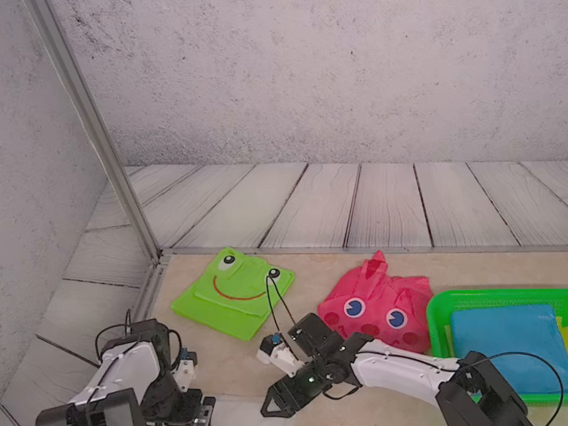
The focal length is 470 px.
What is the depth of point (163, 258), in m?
1.259
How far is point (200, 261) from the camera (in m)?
1.222
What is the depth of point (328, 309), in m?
1.089
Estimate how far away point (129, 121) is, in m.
0.993
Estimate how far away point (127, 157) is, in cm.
106.1
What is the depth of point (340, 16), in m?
0.852
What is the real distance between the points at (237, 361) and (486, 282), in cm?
62.4
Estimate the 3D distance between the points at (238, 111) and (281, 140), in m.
0.106
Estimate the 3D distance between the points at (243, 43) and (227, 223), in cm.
45.4
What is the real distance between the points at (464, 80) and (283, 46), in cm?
35.9
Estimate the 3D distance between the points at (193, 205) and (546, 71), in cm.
83.9
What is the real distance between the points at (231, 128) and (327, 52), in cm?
26.3
